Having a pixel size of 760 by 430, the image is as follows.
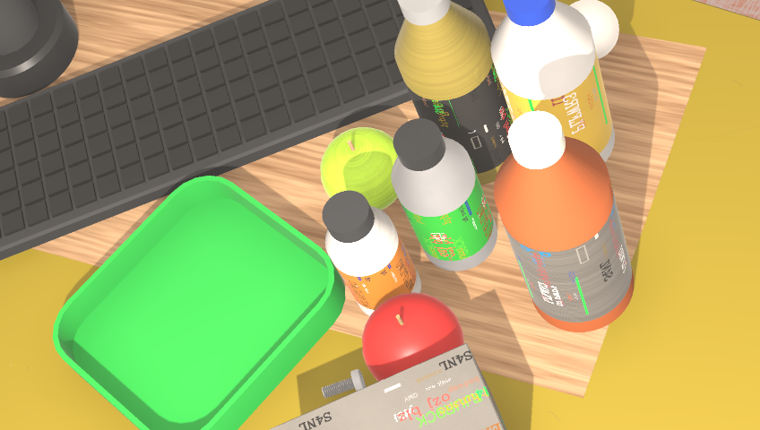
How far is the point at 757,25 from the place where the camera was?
105.4cm

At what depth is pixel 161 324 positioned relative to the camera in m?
1.05

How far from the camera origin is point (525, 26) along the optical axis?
911 millimetres

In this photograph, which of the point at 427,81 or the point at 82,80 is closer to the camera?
the point at 427,81

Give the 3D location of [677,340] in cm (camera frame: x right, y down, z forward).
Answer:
(18.6, 7.9, 95.4)

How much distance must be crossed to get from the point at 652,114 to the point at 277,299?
0.29m

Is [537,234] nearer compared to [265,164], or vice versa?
[537,234]

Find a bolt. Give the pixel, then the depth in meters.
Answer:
(345,384), 0.986 meters

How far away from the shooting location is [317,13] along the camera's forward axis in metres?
1.14

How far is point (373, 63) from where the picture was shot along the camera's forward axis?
43.32 inches

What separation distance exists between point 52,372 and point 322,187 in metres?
0.23

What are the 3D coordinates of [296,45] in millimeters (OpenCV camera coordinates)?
(-62, -126, 1131)

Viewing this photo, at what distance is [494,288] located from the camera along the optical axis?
1005mm

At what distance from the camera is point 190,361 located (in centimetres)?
103.2

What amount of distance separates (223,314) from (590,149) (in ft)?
0.99

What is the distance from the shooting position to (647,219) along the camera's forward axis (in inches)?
39.42

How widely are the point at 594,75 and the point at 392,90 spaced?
181mm

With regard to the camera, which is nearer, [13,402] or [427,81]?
[427,81]
